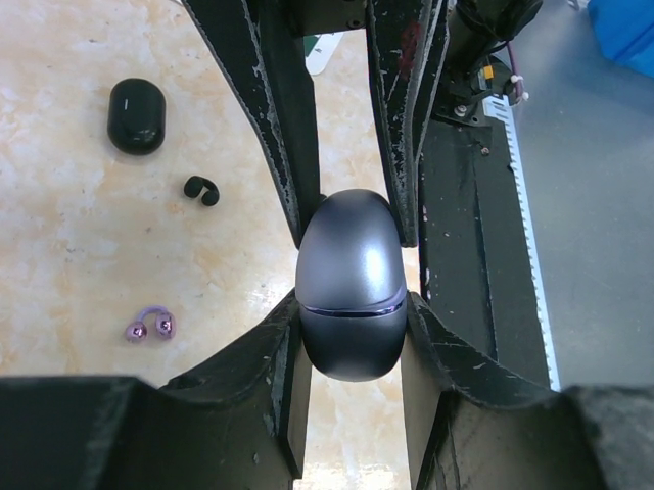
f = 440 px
I'm checking: the grey case at (348, 245) further than 70 mm from the camera?
[A] No
[B] Yes
B
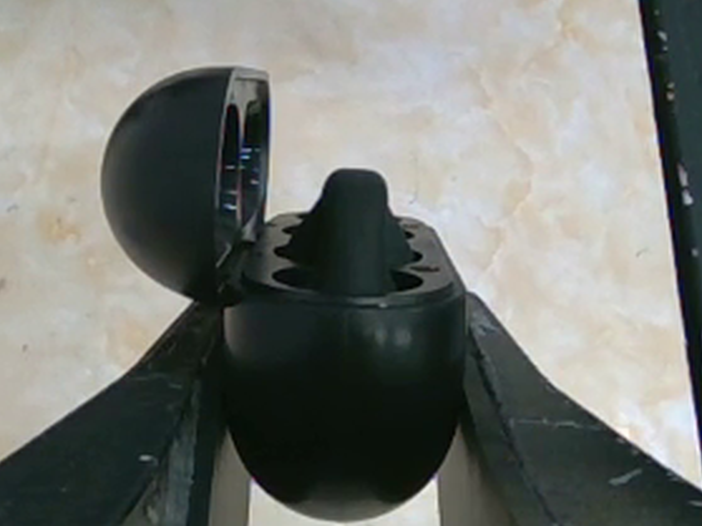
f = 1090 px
I'm checking: pixel (210, 217) further than 300 mm from the camera?
[A] Yes
[B] No
B
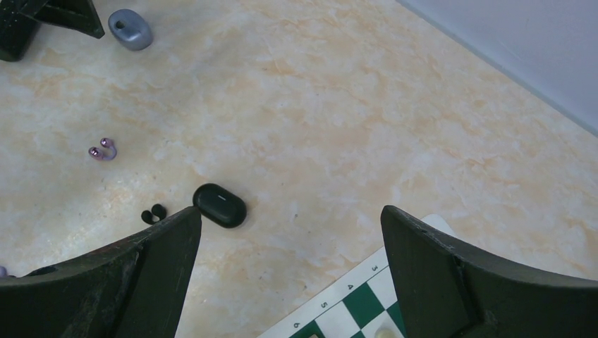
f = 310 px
I'm checking: the black case at (220, 204) further than 230 mm from the camera?
[A] Yes
[B] No
A
